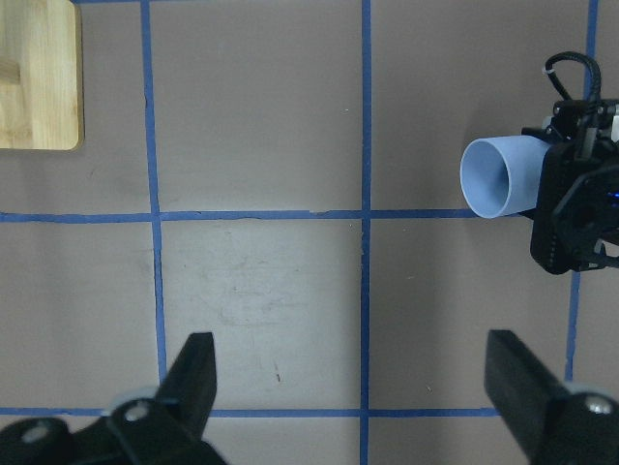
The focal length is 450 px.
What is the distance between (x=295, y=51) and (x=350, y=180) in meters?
0.155

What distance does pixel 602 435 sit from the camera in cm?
9.3

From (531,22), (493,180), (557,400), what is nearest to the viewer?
(557,400)

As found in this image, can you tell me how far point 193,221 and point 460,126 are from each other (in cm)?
31.9

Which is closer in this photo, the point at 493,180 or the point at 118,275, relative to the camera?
the point at 493,180

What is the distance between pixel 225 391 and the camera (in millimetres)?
523

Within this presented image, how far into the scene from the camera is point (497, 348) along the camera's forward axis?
0.134 meters

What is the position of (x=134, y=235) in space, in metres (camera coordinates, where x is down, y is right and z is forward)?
(0.002, -0.203, 0.514)

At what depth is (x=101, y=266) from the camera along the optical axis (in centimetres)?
51.7

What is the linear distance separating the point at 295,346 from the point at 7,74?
43.7 cm

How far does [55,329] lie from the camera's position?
52.3cm

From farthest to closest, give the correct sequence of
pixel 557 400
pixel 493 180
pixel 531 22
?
pixel 531 22, pixel 493 180, pixel 557 400

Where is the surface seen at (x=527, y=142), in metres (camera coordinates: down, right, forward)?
(-0.082, 0.194, 0.404)

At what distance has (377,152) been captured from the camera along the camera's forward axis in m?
0.504

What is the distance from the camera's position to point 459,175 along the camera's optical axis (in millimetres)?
503

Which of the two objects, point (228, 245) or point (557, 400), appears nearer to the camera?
point (557, 400)

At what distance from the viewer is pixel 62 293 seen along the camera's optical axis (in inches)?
20.46

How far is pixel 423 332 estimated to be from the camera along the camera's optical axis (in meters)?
0.515

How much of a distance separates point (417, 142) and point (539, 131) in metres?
0.128

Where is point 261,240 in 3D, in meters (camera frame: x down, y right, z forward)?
(0.007, -0.058, 0.512)

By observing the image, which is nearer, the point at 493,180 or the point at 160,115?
the point at 493,180

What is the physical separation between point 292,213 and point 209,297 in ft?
0.448

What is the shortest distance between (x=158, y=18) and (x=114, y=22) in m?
0.049
